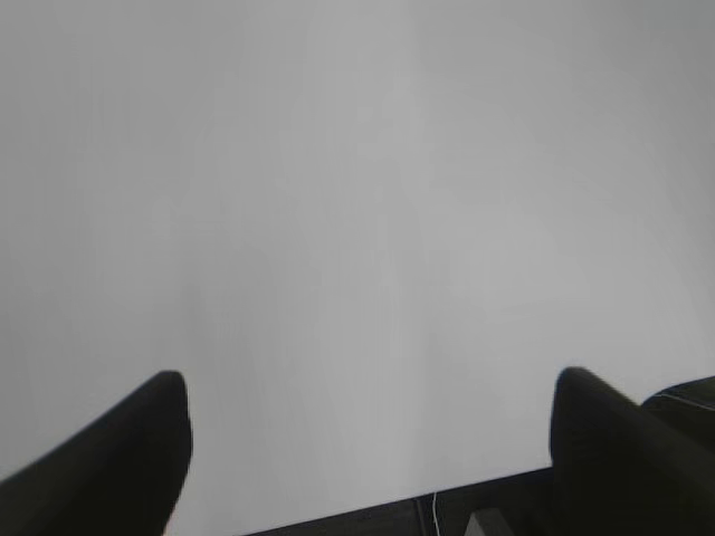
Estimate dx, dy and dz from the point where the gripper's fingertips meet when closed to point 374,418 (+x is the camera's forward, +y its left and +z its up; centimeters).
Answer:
(18.0, -0.7, -5.6)

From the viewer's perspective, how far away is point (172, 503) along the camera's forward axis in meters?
0.111

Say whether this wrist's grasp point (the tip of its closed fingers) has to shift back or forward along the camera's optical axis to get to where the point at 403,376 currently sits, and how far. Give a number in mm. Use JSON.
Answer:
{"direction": "forward", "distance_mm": 183}

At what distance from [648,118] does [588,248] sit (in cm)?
8.2

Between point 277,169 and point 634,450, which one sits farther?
point 277,169

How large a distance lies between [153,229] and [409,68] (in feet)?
0.593

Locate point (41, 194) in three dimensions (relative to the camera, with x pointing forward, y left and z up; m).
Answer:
(0.340, 0.193, 0.034)

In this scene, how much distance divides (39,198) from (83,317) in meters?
0.081

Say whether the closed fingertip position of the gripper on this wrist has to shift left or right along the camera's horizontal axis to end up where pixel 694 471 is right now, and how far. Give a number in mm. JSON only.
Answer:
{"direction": "right", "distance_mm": 45}

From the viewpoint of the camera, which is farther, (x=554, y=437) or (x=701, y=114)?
(x=701, y=114)

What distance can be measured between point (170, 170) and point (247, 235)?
2.50 inches

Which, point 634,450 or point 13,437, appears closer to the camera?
point 634,450

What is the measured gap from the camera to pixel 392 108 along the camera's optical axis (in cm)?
32.8

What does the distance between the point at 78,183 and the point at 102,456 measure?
294mm

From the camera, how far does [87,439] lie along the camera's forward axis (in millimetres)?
90

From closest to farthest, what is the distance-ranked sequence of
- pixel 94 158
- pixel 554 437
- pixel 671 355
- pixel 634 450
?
pixel 634 450 < pixel 554 437 < pixel 671 355 < pixel 94 158

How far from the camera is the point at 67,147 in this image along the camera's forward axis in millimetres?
343

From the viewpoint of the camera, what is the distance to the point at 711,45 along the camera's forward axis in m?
0.315

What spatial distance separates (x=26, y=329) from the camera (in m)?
0.326

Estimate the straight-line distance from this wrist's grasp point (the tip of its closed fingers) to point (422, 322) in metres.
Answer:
0.190

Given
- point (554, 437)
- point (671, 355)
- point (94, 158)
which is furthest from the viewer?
point (94, 158)

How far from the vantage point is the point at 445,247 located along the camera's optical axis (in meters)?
0.312

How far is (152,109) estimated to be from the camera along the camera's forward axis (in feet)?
1.123

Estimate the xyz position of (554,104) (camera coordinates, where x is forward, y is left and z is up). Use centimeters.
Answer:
(31.9, -11.4, 8.4)

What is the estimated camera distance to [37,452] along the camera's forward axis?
313mm

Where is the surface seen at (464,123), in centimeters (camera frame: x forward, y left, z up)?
(32.2, -6.2, 7.4)

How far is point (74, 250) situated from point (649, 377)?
33.2cm
